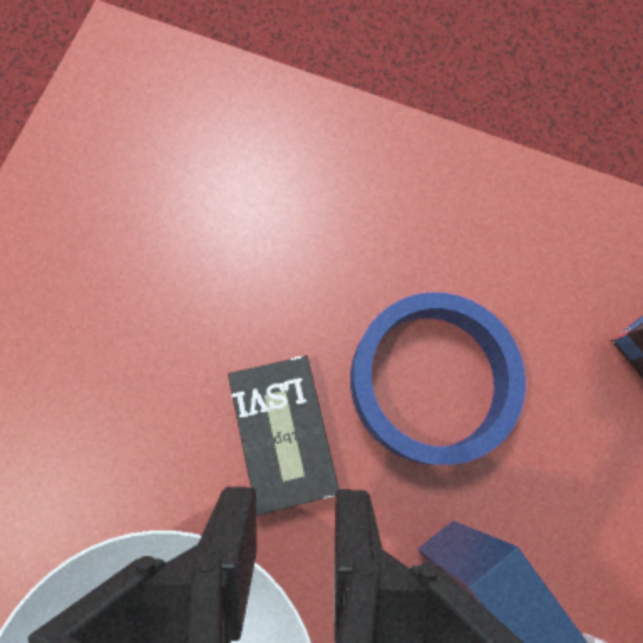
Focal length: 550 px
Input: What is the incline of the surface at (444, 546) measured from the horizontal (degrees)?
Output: Roughly 90 deg
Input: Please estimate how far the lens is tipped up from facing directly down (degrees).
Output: Roughly 14 deg
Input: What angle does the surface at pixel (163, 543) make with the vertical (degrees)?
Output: Roughly 26 deg
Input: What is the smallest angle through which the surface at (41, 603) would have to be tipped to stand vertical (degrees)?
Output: Roughly 24 deg
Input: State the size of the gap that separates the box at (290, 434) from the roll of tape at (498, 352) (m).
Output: Roughly 0.020 m
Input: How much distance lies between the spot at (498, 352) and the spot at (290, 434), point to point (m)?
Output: Roughly 0.125 m
